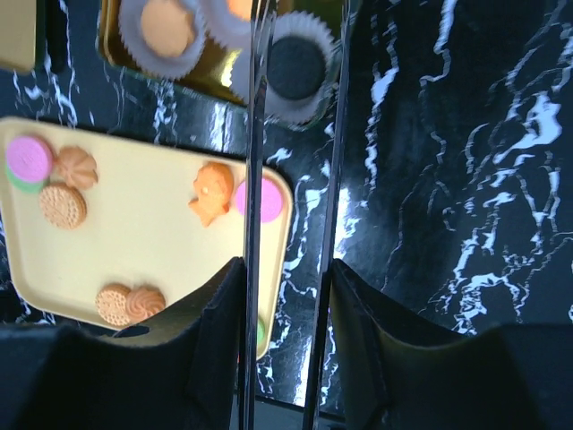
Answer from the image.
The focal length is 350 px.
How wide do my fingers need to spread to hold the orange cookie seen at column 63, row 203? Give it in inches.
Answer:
About 1.9in.
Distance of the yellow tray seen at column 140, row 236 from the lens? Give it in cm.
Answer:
About 36.3cm.
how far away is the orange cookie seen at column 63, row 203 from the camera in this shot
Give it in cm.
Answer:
About 35.2cm.
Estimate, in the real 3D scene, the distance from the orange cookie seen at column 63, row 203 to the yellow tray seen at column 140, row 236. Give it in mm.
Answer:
About 83mm.
